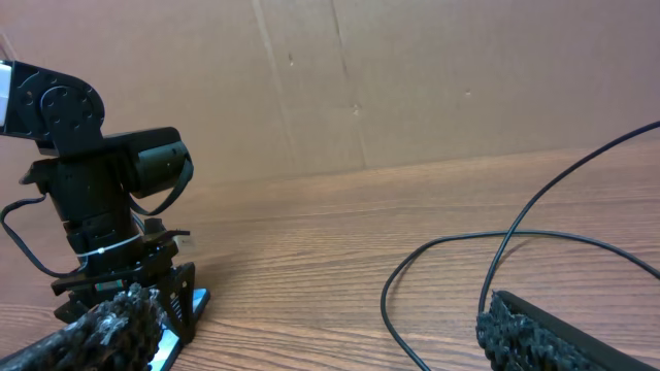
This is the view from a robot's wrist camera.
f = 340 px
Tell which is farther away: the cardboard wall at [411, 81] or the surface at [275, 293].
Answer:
the cardboard wall at [411, 81]
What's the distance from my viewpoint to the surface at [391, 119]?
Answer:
60.5cm
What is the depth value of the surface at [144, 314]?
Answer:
8.5cm
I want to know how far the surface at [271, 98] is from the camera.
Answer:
66.0cm
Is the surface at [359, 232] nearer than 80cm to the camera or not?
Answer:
yes
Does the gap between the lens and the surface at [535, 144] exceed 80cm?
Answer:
no
